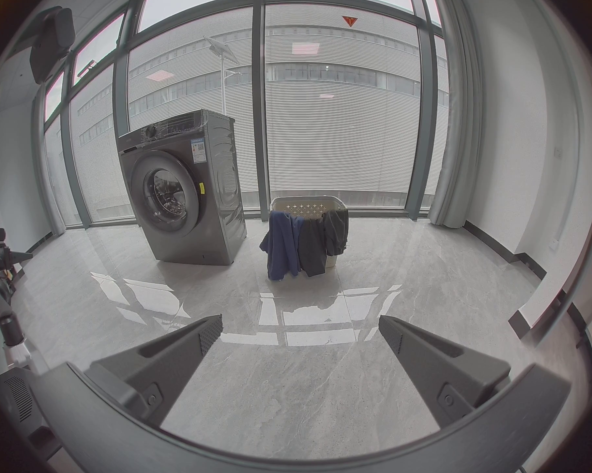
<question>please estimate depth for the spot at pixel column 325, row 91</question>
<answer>Approx. 1118 mm</answer>
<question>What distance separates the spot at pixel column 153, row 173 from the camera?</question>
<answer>Approx. 691 mm</answer>
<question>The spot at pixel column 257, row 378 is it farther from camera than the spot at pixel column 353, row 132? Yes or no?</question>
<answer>No</answer>
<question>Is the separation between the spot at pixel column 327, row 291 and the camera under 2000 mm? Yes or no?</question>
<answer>Yes</answer>
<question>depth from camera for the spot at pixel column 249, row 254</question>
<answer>Approx. 1094 mm</answer>
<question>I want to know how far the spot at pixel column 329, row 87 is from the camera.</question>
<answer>Approx. 1101 mm</answer>
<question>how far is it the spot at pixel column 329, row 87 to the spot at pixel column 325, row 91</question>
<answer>Approx. 50 mm</answer>
